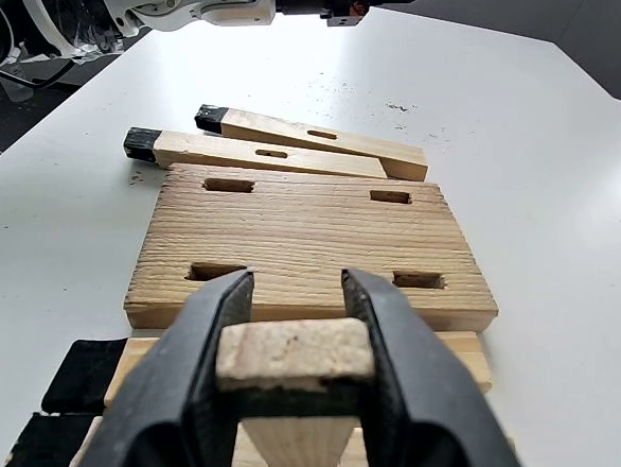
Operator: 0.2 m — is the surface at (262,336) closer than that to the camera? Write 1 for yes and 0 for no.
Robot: 1
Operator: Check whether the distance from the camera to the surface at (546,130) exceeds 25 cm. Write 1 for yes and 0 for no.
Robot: 1
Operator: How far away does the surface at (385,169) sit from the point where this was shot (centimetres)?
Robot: About 33.4 cm.
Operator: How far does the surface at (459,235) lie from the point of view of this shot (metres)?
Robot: 0.255 m.
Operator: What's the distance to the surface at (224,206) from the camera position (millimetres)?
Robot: 242 mm, roughly.
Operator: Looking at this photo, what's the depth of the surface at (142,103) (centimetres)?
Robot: Depth: 36.7 cm.
